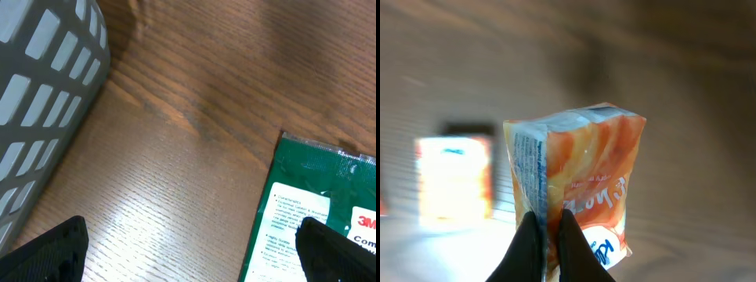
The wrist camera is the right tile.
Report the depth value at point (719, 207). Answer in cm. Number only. 25.9
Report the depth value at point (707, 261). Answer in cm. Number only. 26.6
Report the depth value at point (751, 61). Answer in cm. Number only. 24.4
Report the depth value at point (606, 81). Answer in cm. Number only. 23.0
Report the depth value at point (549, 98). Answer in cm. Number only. 22.6
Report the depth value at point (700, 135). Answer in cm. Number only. 24.8
